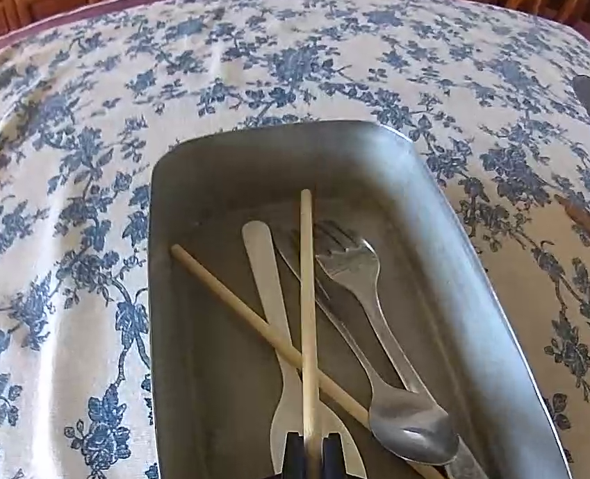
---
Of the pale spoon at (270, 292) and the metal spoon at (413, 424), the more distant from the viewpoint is the pale spoon.
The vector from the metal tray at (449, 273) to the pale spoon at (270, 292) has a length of 80 mm.
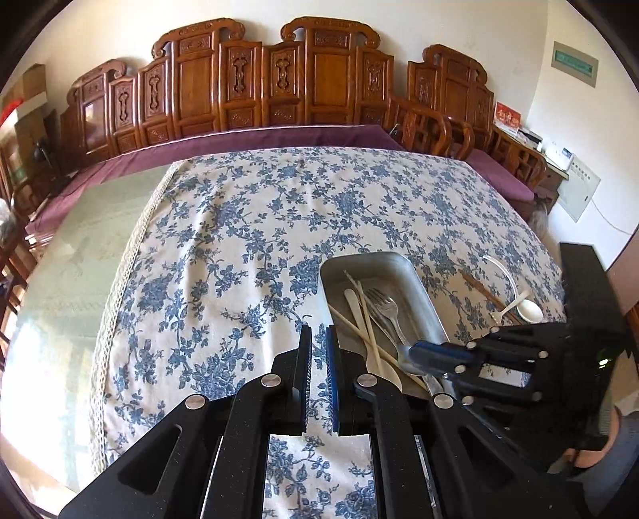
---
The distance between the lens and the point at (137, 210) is 425 mm.
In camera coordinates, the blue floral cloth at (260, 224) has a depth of 400 mm.
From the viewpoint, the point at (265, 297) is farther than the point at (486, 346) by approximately 163 mm.
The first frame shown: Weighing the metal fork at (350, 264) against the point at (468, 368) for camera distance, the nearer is the point at (468, 368).
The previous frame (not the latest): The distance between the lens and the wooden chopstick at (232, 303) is 182 mm.
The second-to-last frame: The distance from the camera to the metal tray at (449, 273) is 174 mm.
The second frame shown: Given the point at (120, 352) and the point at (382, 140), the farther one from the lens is the point at (382, 140).
